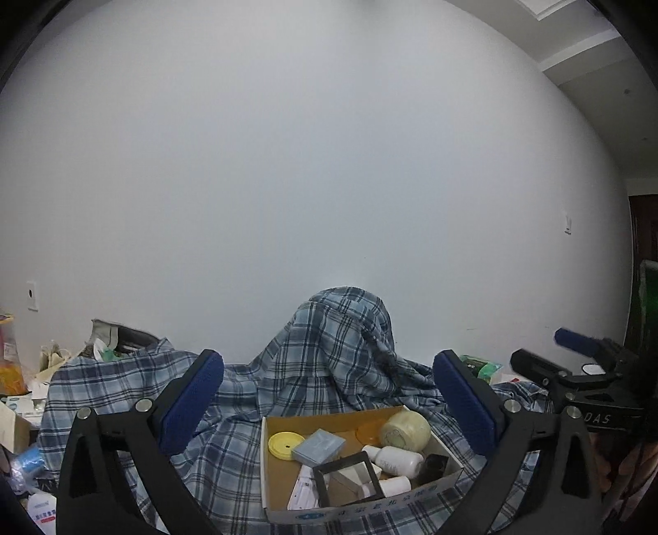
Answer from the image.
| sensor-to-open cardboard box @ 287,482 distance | 24.5 centimetres |
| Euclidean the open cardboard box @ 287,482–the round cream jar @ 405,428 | 17.3 centimetres |
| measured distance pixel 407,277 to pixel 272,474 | 50.3 centimetres |
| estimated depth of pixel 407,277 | 59.4 centimetres |
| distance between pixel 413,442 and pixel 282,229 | 45.8 centimetres |
